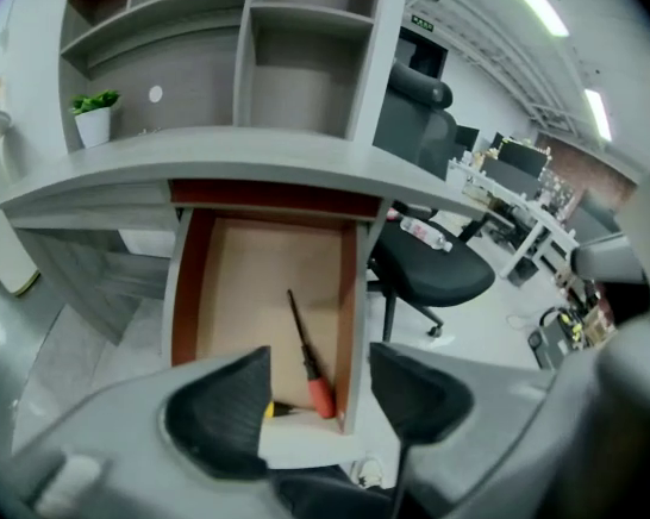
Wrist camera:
lens-to-spot at (330, 164) distance: 0.112 meters
closest between the spot at (449, 337) and the spot at (380, 357): the spot at (380, 357)
the spot at (151, 191) camera depth: 0.119 meters
closest between the spot at (426, 117) and the spot at (410, 191): the spot at (410, 191)
distance from camera to the spot at (401, 230): 0.710 meters
